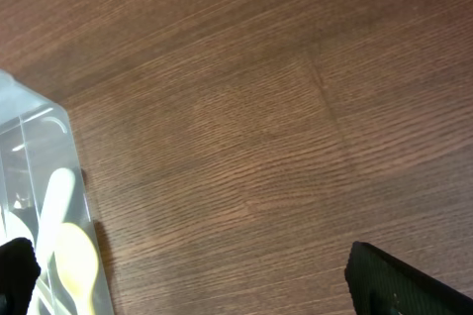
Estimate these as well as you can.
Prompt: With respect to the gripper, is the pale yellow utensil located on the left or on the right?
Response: left

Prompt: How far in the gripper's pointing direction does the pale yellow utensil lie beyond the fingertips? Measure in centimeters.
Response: about 10.6 centimetres

